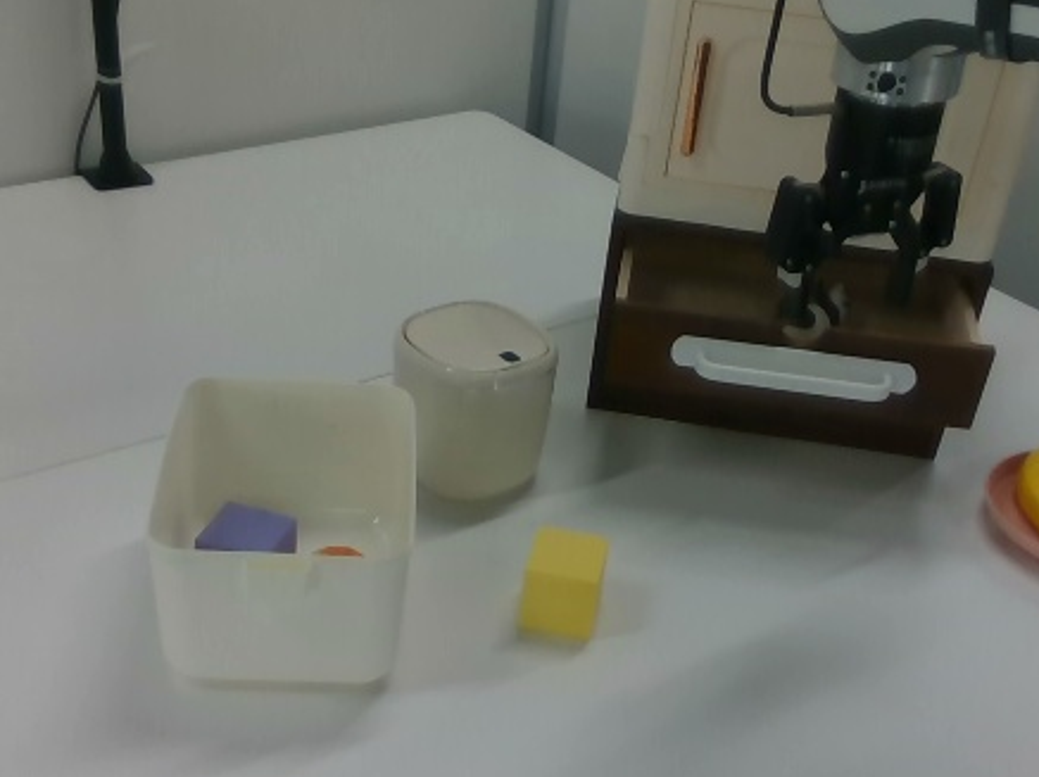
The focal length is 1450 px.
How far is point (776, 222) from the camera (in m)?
1.029
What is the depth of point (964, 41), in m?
0.779
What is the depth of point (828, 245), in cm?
102.9
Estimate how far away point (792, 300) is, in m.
1.056
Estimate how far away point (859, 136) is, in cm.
98.7
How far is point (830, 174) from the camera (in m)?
1.017
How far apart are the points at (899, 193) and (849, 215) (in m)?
0.044
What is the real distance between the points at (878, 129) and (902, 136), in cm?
1.7
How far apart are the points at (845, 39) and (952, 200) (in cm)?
24.8
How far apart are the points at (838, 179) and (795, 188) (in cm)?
3.1
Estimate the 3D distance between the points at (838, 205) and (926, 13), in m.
0.237
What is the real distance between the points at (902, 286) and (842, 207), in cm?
10.3
